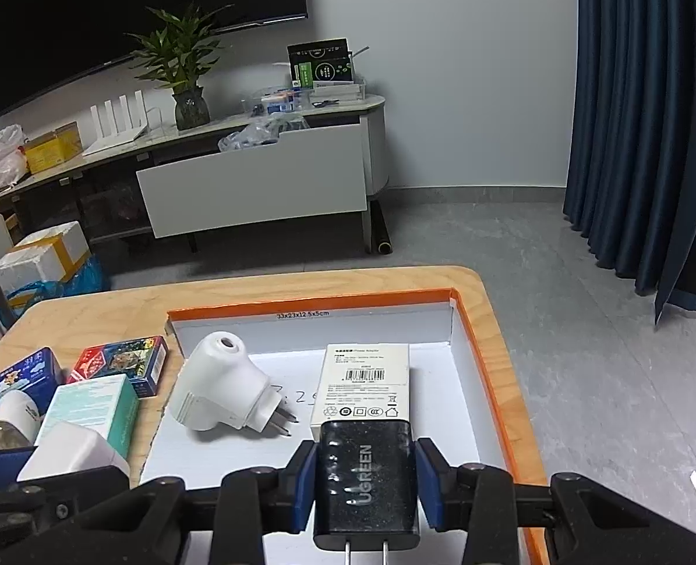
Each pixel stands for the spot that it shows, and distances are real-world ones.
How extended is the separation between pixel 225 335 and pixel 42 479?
170mm

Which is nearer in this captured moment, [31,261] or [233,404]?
[233,404]

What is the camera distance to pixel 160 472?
25.2 centimetres

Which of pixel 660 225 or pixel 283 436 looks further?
pixel 660 225

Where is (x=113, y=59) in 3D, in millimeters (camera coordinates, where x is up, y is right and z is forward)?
(826, -825, 1239)

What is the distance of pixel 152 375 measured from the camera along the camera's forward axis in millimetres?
325

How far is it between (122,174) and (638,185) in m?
1.502

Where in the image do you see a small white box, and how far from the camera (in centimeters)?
[364, 383], 27.1 centimeters

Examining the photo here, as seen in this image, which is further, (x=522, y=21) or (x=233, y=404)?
(x=522, y=21)

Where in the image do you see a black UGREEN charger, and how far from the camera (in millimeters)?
[365,479], 120 millimeters

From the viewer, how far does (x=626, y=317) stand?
3.151 feet

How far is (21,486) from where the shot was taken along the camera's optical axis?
3.85 inches

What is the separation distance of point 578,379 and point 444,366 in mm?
654

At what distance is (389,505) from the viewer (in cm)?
11.2

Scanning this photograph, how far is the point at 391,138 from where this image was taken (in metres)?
1.516

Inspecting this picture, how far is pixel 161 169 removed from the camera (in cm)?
105.7

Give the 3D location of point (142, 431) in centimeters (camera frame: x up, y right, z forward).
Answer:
(-10.7, -15.7, 28.9)

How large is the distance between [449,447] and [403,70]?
140.7 centimetres

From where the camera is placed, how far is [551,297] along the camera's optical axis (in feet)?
3.512
